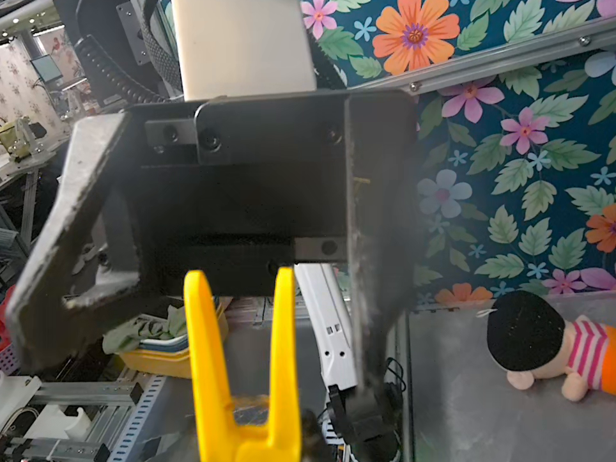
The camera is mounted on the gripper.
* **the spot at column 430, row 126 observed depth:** 73.5 centimetres
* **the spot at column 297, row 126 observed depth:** 14.9 centimetres
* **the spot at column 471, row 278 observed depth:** 88.3 centimetres
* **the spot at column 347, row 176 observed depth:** 12.3 centimetres
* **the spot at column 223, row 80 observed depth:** 16.5 centimetres
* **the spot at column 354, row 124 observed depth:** 12.9 centimetres
